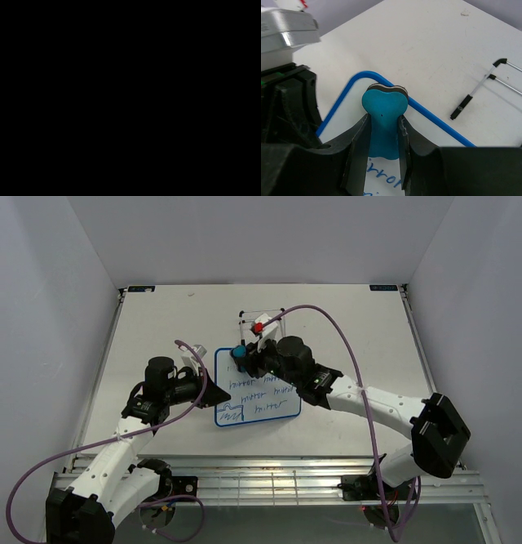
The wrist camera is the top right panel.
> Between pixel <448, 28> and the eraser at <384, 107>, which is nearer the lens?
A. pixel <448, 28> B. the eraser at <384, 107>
B. the eraser at <384, 107>
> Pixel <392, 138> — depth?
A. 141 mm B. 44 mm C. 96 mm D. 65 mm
A. 141 mm
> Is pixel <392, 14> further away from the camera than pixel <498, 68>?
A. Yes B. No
A. Yes
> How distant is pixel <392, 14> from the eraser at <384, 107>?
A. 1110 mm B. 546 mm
B. 546 mm
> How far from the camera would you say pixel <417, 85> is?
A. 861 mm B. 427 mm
B. 427 mm
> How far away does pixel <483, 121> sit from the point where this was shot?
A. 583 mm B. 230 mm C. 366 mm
C. 366 mm
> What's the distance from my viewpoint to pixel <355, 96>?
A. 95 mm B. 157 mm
B. 157 mm
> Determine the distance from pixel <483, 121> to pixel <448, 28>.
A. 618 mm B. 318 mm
B. 318 mm
